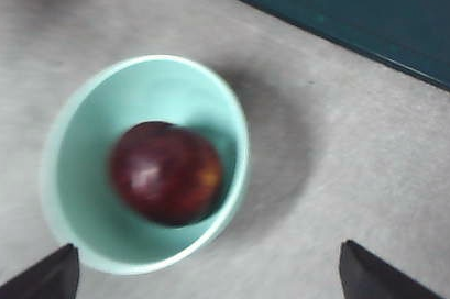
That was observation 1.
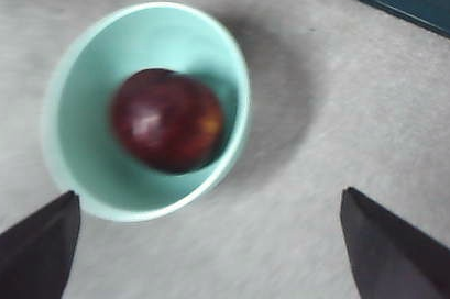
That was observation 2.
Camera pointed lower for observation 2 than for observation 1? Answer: Yes.
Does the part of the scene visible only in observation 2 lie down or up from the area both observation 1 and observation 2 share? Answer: Down.
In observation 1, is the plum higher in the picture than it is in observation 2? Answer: No.
